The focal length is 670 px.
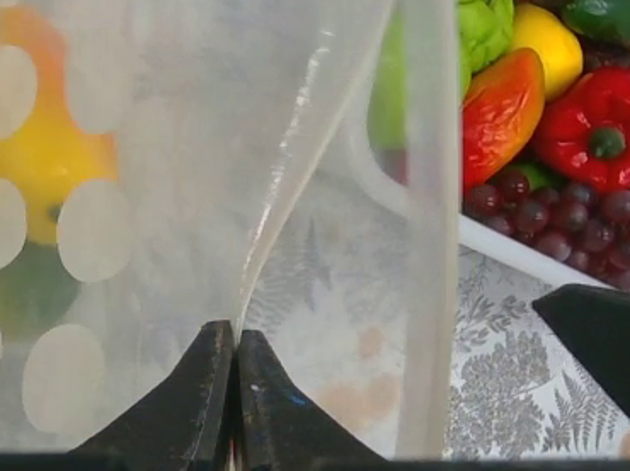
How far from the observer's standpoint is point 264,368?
112 millimetres

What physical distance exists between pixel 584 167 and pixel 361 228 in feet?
0.482

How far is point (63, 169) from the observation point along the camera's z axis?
0.499 feet

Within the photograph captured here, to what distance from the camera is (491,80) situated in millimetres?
417

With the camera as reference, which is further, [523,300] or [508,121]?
[523,300]

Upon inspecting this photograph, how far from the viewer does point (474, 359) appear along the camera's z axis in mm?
514

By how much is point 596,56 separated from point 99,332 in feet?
1.486

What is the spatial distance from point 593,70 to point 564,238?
0.140 metres

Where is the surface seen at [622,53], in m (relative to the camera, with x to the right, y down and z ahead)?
(0.215, -0.128, 0.500)

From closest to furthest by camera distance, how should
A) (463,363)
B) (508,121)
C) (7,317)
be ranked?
1. (7,317)
2. (508,121)
3. (463,363)

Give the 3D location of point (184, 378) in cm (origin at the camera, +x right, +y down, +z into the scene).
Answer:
(-2.1, 2.3, 10.5)

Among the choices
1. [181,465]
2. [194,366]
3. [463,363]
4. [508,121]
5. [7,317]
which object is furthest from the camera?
[463,363]

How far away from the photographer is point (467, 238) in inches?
14.74

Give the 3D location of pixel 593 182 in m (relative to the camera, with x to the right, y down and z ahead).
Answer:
(0.177, -0.033, 0.449)

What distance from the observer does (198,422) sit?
87 mm

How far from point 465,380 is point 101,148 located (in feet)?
1.348

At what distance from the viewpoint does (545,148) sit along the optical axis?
449 millimetres

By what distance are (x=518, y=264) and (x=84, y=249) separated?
0.303 meters

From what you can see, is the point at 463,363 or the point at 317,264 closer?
the point at 317,264

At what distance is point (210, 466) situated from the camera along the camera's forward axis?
73mm

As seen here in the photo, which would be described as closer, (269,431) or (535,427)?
(269,431)

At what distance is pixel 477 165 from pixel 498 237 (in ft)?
0.177

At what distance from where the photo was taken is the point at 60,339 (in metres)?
0.145
